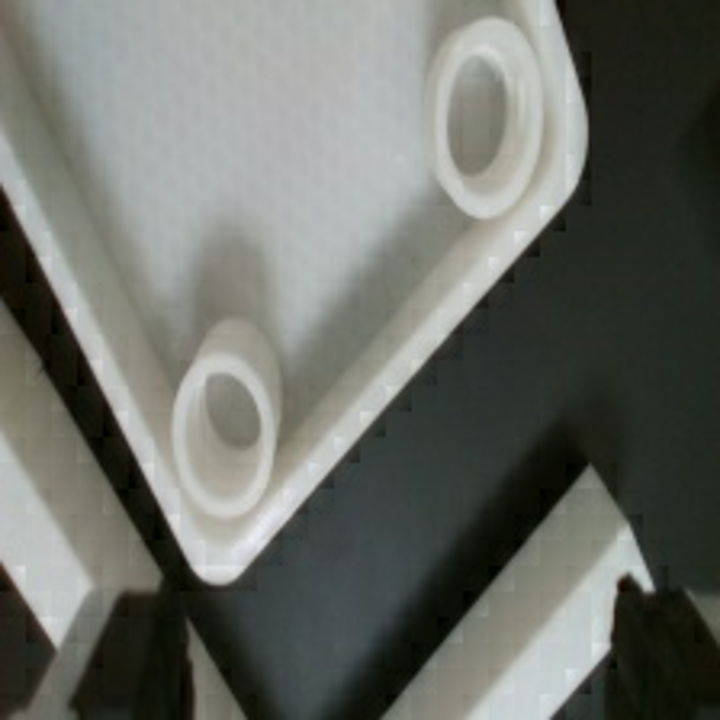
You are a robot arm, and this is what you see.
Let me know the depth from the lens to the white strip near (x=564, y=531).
It's about 0.199 metres away.
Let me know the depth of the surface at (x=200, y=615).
It's about 0.209 metres away.
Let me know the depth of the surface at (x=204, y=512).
It's about 0.183 metres away.
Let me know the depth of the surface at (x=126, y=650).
It's about 0.071 metres away.
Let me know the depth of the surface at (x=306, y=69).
It's about 0.176 metres away.
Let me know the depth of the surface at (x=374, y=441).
It's about 0.201 metres away.
